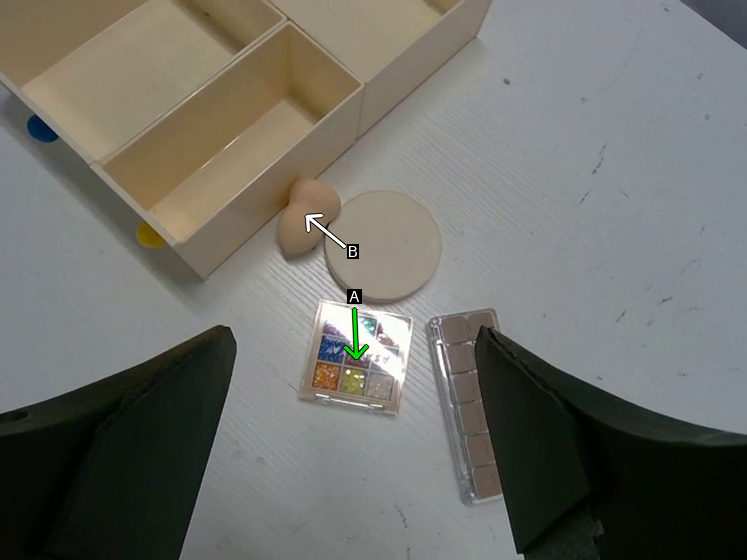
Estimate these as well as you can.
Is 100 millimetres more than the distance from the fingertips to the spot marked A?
no

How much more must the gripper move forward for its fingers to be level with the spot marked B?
around 162 millimetres

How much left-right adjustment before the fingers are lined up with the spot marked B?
42 millimetres left

